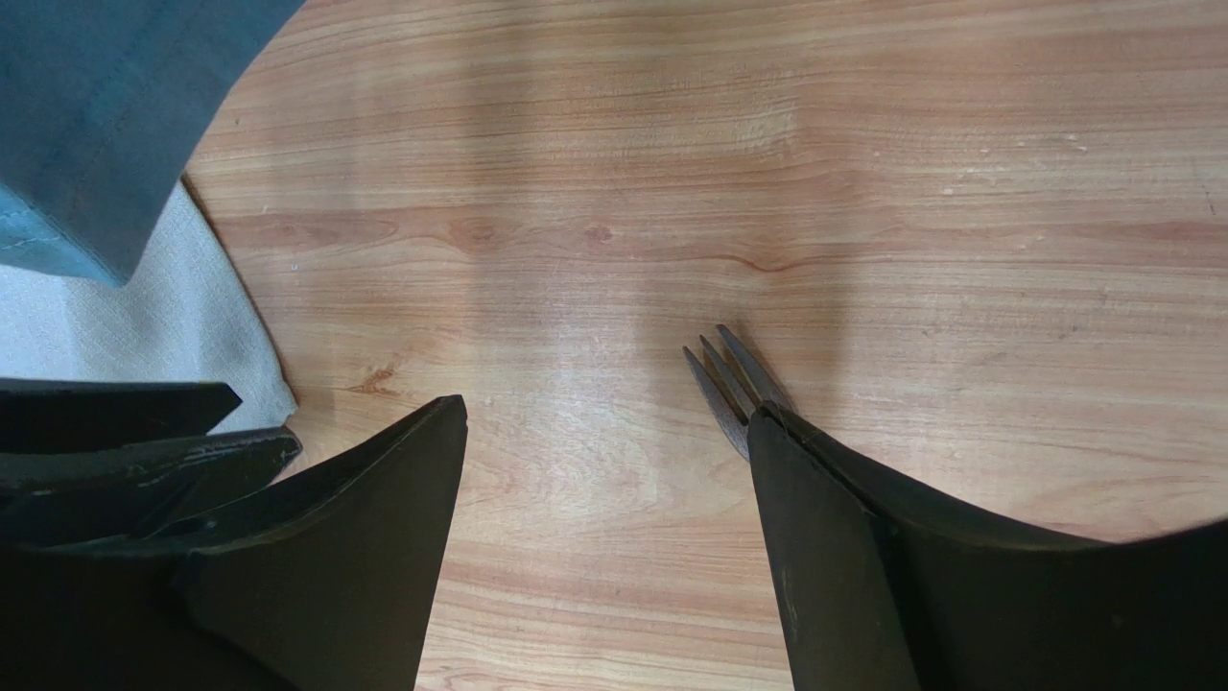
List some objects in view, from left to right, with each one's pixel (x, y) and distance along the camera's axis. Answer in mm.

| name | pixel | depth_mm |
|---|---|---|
| light gray cloth | [184, 313] | 275 |
| metal fork | [733, 399] | 214 |

